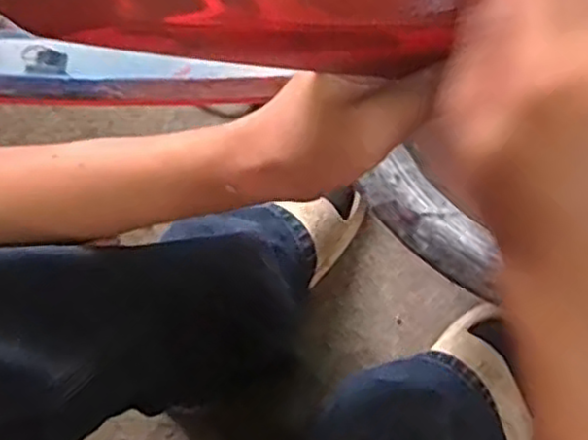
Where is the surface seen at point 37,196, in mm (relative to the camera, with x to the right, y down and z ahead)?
(-110, -12, 323)

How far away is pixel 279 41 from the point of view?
26.0 cm

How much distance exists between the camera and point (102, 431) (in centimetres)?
69.8

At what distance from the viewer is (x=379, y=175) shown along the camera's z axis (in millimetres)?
477

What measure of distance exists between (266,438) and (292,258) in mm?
184

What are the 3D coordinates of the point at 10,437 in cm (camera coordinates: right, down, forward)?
(-10.5, 8.0, 29.5)

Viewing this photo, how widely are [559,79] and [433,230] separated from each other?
0.816 ft

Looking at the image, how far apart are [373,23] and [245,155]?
8.8 centimetres

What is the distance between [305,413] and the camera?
25.85 inches

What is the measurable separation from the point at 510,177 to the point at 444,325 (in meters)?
0.410

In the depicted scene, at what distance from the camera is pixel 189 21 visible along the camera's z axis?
9.73 inches

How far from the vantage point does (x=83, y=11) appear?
9.72 inches

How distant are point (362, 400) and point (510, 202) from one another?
0.932 feet

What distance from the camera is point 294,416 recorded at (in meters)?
0.659

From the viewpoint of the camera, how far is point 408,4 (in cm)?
25.1

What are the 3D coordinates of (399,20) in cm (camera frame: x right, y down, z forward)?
(4.1, -7.7, 25.5)

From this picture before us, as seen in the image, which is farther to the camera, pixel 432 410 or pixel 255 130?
pixel 432 410

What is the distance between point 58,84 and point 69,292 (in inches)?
3.95

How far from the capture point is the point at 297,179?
31.1 cm
